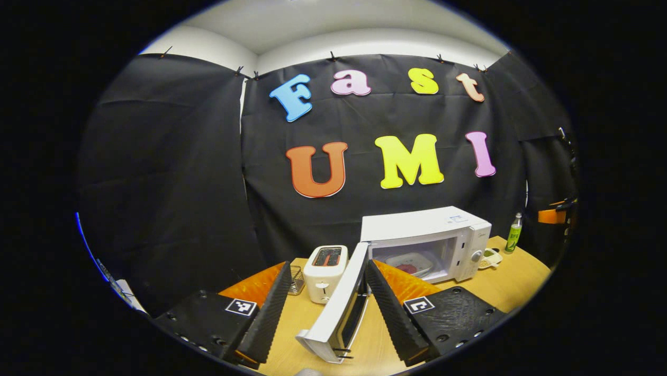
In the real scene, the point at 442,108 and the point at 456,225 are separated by 76 centimeters, point to point.
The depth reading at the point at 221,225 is 65 centimeters.
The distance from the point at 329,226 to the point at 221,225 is 52 centimeters.
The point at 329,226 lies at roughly 78 centimeters from the camera.
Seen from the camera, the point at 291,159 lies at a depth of 81 centimeters.
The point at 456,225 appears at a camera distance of 38 centimeters.
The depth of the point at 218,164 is 67 centimeters.
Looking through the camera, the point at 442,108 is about 71 centimeters away.
